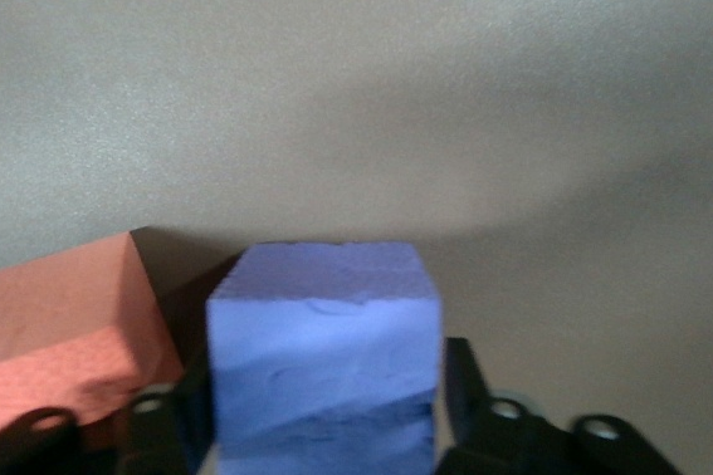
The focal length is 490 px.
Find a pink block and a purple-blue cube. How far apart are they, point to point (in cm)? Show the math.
Pink block: pixel (68, 331), depth: about 12.4 cm
Purple-blue cube: pixel (325, 331), depth: about 11.9 cm
Offset in the image plane: about 6.6 cm
Depth offset = 12.4 - 11.9 = 0.5 cm
Distance = sqrt(offset in the image plane^2 + depth offset^2) = sqrt(6.6^2 + 0.5^2) = 6.6 cm
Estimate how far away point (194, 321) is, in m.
0.181
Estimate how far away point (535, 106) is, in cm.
17.5
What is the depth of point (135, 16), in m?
0.165
